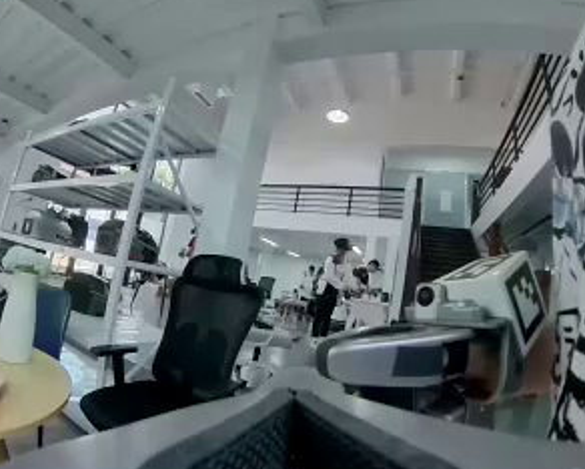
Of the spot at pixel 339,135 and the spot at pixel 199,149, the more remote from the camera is the spot at pixel 339,135.
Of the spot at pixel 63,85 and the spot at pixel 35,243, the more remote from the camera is the spot at pixel 63,85.
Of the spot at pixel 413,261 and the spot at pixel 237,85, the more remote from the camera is the spot at pixel 413,261.
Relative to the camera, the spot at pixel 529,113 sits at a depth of 10 ft.
